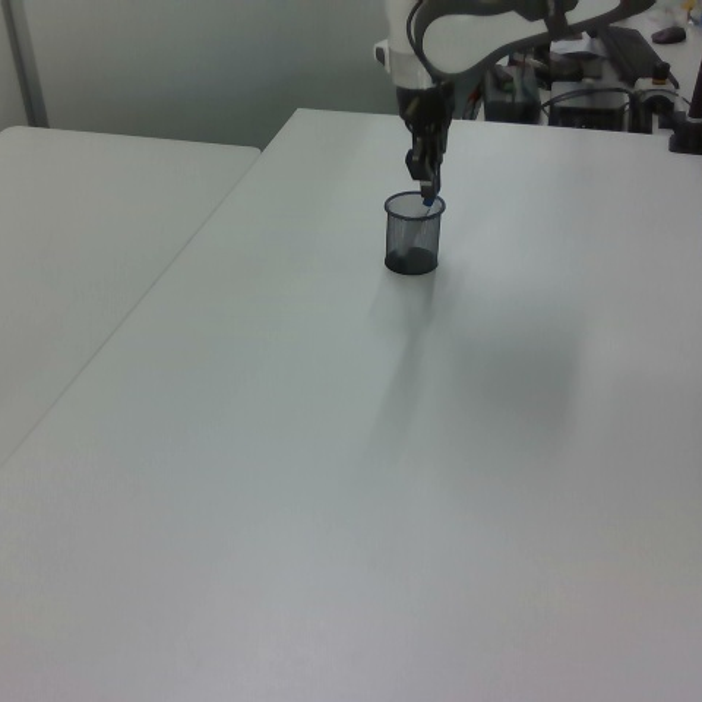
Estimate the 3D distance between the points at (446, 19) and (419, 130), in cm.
22.6
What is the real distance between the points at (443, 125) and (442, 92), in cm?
7.4
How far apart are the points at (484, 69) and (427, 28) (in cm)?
7.8
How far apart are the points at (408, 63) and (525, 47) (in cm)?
19.1
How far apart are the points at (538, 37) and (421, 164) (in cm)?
26.8
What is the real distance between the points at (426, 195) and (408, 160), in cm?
9.3
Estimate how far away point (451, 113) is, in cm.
117.4
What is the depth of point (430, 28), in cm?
97.8
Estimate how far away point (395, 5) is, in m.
1.073
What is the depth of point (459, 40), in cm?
96.6
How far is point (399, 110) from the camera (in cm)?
118.6
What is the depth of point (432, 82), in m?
1.125
